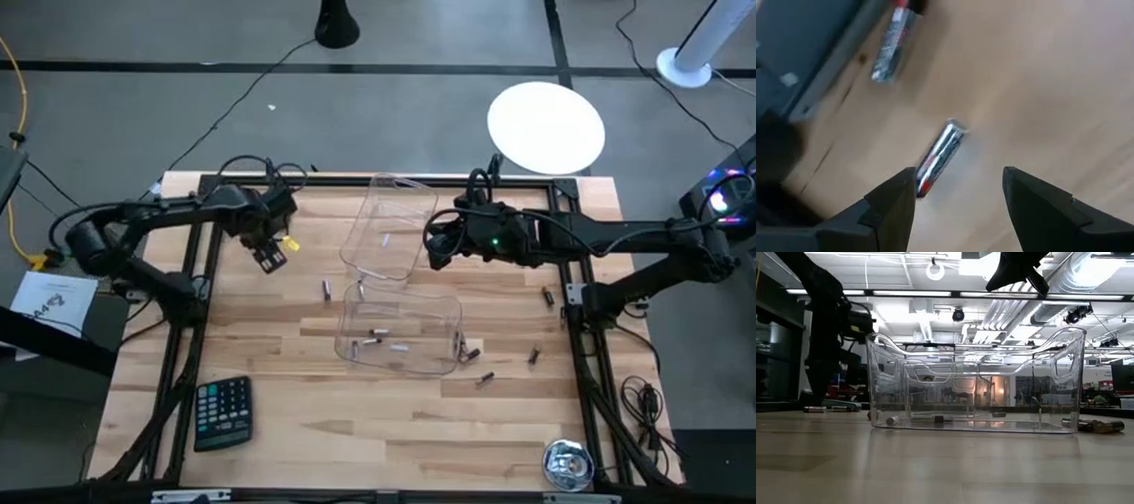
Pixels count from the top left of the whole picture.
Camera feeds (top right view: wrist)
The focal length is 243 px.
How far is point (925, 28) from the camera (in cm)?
12.3
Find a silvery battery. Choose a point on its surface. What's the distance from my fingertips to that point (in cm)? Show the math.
Where the fingertips would meet: at (964, 179), depth ≈ 11.0 cm
Silvery battery: at (940, 157), depth ≈ 13.5 cm
Forward = object depth - fingertip depth = 13.5 - 11.0 = 2.5 cm
Right of the fingertips ≈ -1.1 cm
Down from the fingertips ≈ -0.8 cm
Distance = sqrt(forward^2 + right^2 + down^2) = sqrt(2.5^2 + (-1.1)^2 + (-0.8)^2) = 2.8 cm
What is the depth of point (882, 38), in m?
0.128
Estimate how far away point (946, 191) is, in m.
0.150
